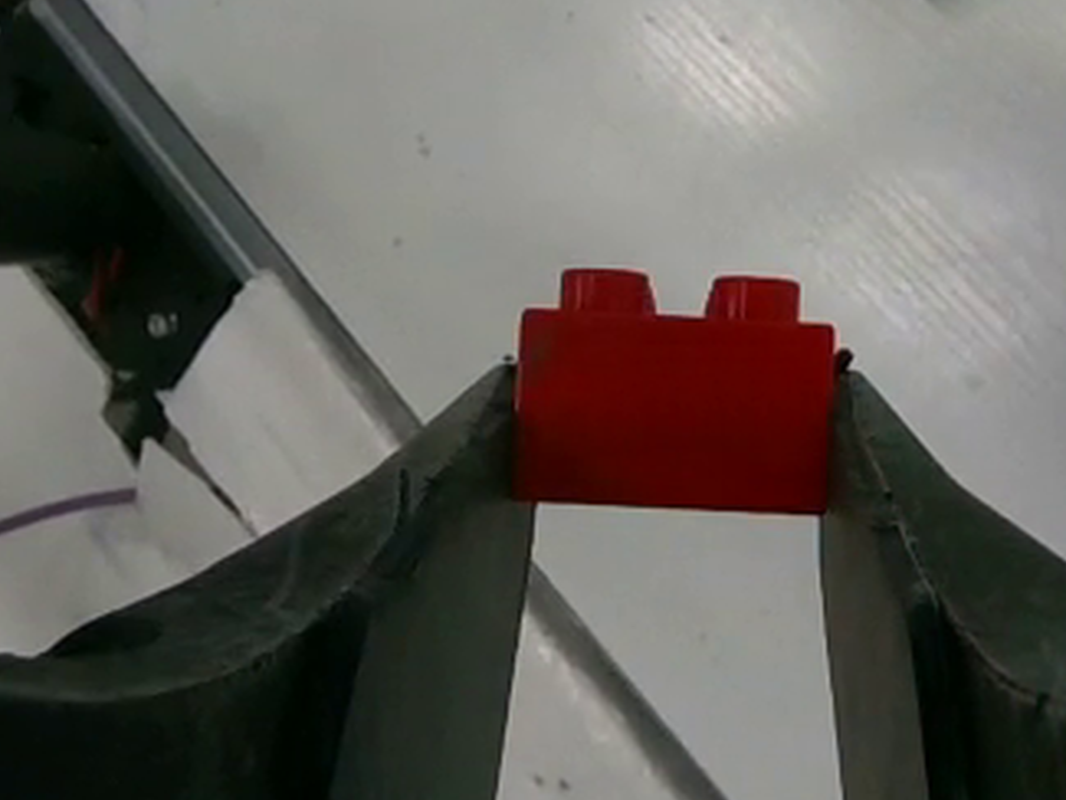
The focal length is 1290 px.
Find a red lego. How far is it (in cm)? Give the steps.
Position in the image: (647, 408)
Endpoints: (520, 382), (831, 400)
Apparent size = √((831 − 520)² + (400 − 382)²) = 312 px
Real size ≈ 3.2 cm
Depth = focal length × real size / apparent size = 1290 × 3.2 / 312 = 13.2 cm
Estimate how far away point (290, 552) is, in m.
0.092
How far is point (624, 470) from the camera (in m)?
0.131
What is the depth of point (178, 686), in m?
0.060
